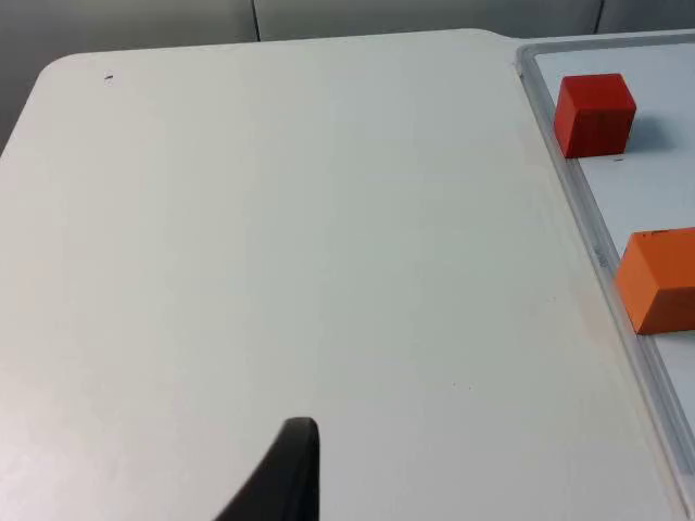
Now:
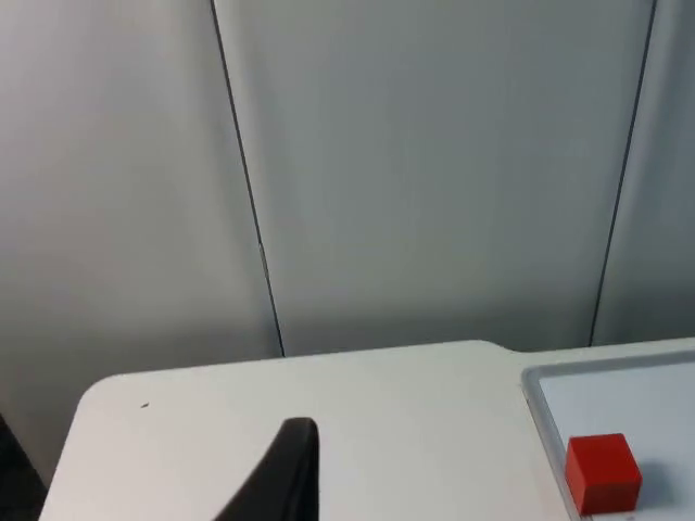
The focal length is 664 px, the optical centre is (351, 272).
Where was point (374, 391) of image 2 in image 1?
[356, 69]
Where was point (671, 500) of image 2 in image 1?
[663, 146]
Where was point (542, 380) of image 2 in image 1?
[538, 56]
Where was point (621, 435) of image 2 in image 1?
[619, 76]
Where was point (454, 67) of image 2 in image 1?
out of view
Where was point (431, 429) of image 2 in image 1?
[416, 98]
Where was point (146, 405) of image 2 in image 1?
[110, 77]
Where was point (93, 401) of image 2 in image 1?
[55, 75]
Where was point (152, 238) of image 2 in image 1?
out of view
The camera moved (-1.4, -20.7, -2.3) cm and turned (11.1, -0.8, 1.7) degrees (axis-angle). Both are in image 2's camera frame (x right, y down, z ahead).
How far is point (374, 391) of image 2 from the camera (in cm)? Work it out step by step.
In image 1: (356, 69)
Lens distortion: small
Without the rotation = (356, 69) rotated by (-11.1, 0.8, -1.7) degrees = (361, 203)
Parallax in y = 203 - 391 = -188 px
Pixels from centre = 203 - 272 = -69 px
Depth = (focal length * move down - pixels from centre * move ahead) / parallax = (664 * (-20.7) - (-69) * (-2.3)) / (-188) = (-13744.8 - 158.7) / (-188) = -13903.5 / (-188) = 74.0 cm
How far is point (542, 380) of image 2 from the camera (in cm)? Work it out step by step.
In image 1: (538, 56)
Lens distortion: small
Without the rotation = (538, 56) rotated by (-11.1, 0.8, -1.7) degrees = (535, 186)
Parallax in y = 186 - 380 = -194 px
Pixels from centre = 186 - 272 = -86 px
Depth = (focal length * move down - pixels from centre * move ahead) / parallax = (664 * (-20.7) - (-86) * (-2.3)) / (-194) = (-13744.8 - 197.8) / (-194) = -13942.6 / (-194) = 71.9 cm
